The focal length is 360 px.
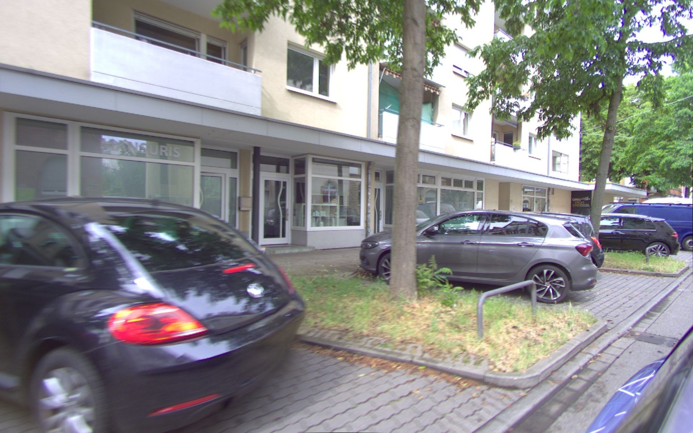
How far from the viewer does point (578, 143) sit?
119ft

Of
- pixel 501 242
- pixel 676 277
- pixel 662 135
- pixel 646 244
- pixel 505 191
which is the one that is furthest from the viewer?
pixel 662 135

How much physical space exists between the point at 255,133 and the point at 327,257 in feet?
11.8

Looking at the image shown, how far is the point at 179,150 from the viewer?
28.3ft

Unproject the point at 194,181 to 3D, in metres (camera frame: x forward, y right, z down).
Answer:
(8.77, -3.62, -0.72)

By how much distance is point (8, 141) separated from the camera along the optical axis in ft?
21.8

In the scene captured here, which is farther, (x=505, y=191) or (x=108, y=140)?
(x=505, y=191)

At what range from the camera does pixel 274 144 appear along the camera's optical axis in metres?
9.91

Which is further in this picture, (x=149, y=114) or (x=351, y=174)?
(x=351, y=174)

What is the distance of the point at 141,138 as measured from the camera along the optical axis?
8.14m

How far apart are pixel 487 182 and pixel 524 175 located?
3.05 meters

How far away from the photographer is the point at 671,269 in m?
9.06

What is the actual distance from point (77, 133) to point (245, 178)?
4.28 m

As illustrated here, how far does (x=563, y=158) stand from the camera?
30717 millimetres

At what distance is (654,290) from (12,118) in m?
12.8

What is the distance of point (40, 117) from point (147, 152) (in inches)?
75.6

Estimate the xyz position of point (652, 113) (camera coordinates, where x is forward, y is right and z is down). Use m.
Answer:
(27.42, 23.73, -7.26)

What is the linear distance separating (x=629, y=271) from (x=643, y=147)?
27.1 m

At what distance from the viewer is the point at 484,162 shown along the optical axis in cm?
1517

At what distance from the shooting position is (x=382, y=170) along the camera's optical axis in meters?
14.6

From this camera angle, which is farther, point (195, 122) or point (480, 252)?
point (195, 122)

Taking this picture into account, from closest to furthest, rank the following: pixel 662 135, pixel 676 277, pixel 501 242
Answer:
pixel 501 242
pixel 676 277
pixel 662 135

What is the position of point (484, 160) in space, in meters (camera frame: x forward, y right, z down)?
(17.91, 7.12, -2.50)
